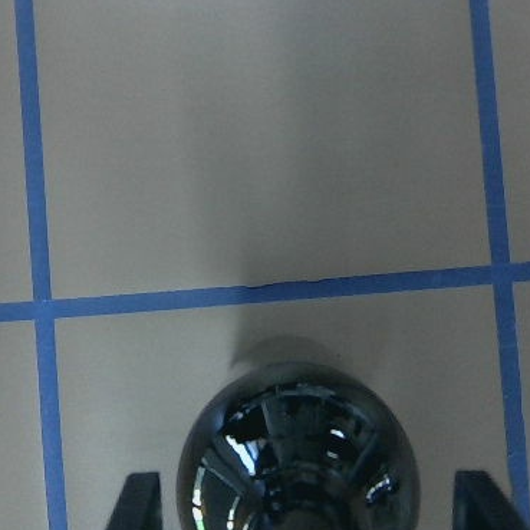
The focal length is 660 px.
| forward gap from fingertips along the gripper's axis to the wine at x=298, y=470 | 26 mm |
